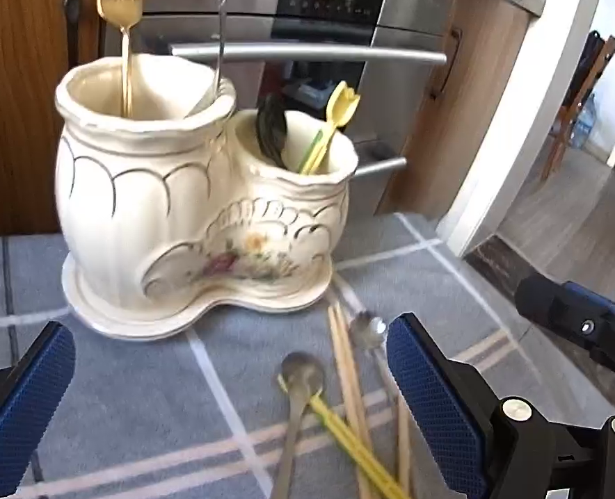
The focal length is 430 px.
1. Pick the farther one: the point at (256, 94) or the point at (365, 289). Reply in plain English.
The more distant is the point at (256, 94).
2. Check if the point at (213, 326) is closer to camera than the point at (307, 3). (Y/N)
Y
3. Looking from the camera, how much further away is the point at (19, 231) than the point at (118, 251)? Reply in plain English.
Approximately 21 centimeters.
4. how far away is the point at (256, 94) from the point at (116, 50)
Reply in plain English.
That's roughly 20 centimeters.
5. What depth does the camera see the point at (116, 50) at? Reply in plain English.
I'd say 35 centimeters.
